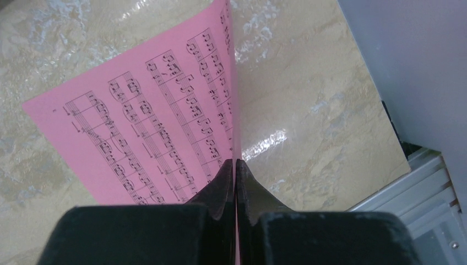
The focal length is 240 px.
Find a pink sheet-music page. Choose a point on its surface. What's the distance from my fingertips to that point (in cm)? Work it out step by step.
Where the fingertips would meet: at (234, 178), depth ≈ 14.8 cm
Pink sheet-music page: at (135, 122), depth ≈ 23.9 cm
Forward = object depth - fingertip depth = 23.9 - 14.8 = 9.1 cm
Right of the fingertips ≈ -10.1 cm
Down from the fingertips ≈ -3.9 cm
Distance = √(forward² + right² + down²) = √(9.1² + (-10.1)² + (-3.9)²) = 14.1 cm
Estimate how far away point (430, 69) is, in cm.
22.5
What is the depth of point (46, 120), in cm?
23.0
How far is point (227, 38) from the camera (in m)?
0.231
